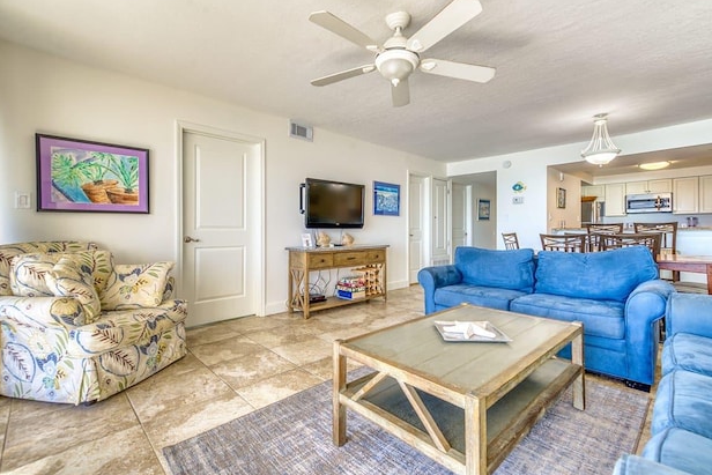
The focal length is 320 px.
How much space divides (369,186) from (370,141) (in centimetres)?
68

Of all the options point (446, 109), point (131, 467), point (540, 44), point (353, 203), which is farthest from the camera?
point (353, 203)

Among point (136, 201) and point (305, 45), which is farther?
point (136, 201)

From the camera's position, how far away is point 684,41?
2.23 meters

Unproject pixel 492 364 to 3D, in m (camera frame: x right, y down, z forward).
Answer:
(0.58, 0.54, 1.35)

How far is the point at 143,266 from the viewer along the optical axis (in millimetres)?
2524

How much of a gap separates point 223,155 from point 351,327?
2.34m

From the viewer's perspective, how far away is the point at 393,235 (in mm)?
5347

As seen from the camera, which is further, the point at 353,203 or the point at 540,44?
the point at 353,203

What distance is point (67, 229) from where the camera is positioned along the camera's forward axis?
2.60 m

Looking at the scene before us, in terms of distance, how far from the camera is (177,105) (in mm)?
3143

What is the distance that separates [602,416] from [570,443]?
38cm

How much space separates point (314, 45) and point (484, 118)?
2.40 metres

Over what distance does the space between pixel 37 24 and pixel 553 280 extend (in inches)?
167

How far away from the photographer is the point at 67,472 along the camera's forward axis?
54.2 inches

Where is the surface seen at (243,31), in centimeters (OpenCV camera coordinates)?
(-76, -139, 219)

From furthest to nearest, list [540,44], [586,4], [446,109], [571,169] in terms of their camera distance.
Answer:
[571,169] > [446,109] > [540,44] > [586,4]

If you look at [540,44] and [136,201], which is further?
[136,201]

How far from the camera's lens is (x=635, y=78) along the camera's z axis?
2.77 meters

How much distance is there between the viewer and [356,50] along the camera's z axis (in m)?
2.38

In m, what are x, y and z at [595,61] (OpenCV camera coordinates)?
(1.89, -1.38, 2.51)

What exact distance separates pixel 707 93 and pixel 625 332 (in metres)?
2.84

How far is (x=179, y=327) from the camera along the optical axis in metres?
2.52
